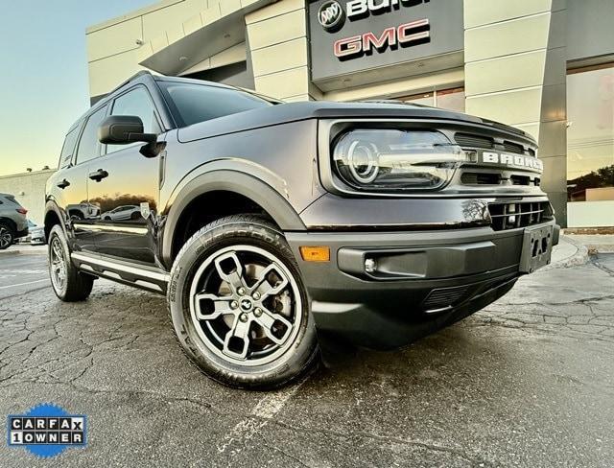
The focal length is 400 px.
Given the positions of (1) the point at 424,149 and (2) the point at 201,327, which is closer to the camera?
(1) the point at 424,149

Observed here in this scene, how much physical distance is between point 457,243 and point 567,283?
143 inches

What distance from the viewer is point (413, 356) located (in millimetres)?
2340

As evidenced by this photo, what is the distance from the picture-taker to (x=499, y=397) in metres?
1.85

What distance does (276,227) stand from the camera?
6.11 ft

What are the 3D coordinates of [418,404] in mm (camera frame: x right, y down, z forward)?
(501, 764, 1808)

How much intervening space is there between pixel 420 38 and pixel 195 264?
9995mm

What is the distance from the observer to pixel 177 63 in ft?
46.7

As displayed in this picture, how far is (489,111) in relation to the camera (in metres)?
9.79

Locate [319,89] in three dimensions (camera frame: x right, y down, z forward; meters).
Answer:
(0.38, -4.28, 11.95)

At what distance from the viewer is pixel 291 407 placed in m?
1.80

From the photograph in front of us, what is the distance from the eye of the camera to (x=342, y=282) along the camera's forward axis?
5.24ft

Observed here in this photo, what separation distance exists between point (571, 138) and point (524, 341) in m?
9.13

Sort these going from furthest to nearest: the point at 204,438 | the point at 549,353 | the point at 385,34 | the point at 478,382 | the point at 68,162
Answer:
the point at 385,34, the point at 68,162, the point at 549,353, the point at 478,382, the point at 204,438

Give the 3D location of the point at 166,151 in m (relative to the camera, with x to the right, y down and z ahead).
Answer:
(-0.83, -0.49, 2.38)

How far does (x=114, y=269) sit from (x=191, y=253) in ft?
4.04

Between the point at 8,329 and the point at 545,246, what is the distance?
13.0 feet

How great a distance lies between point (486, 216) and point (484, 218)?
0.06 feet

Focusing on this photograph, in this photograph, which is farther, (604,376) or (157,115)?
(157,115)

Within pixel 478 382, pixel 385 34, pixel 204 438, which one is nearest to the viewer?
pixel 204 438

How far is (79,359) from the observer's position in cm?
251

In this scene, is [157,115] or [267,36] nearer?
[157,115]

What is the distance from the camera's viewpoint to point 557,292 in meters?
3.94
